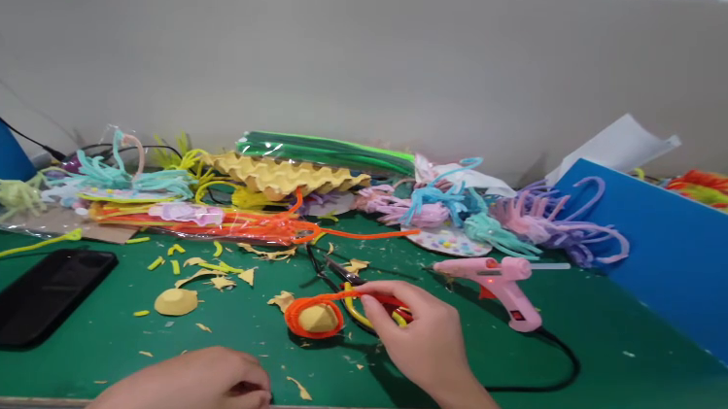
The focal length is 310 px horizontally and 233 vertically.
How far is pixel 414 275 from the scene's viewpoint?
42.9cm

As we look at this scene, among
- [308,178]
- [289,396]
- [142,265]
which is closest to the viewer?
[289,396]

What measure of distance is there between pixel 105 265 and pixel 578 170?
75.7 centimetres

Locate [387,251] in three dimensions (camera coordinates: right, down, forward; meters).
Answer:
(0.035, 0.094, 0.477)

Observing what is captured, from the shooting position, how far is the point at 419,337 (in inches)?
8.57

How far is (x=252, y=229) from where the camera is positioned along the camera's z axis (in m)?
0.41

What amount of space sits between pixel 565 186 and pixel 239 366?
0.68 metres

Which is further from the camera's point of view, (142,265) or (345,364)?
(142,265)

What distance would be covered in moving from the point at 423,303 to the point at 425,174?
1.381ft

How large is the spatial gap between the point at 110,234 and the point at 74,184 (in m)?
0.17

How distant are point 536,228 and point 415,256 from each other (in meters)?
0.19

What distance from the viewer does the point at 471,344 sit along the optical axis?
13.12 inches

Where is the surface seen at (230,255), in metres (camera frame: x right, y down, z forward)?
(-0.180, 0.088, 0.384)

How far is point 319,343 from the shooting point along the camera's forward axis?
27.7 centimetres

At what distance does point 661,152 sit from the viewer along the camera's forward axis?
0.58 m

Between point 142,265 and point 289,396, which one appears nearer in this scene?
point 289,396

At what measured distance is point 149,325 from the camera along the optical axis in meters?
0.25

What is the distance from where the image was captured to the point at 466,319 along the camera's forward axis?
36.7cm

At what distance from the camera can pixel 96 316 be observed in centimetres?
24.2

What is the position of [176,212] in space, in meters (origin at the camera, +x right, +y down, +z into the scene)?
(-0.270, 0.009, 0.408)

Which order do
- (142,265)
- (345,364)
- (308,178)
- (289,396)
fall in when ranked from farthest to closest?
(308,178)
(142,265)
(345,364)
(289,396)

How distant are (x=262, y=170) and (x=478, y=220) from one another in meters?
0.35

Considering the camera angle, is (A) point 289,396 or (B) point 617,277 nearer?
(A) point 289,396
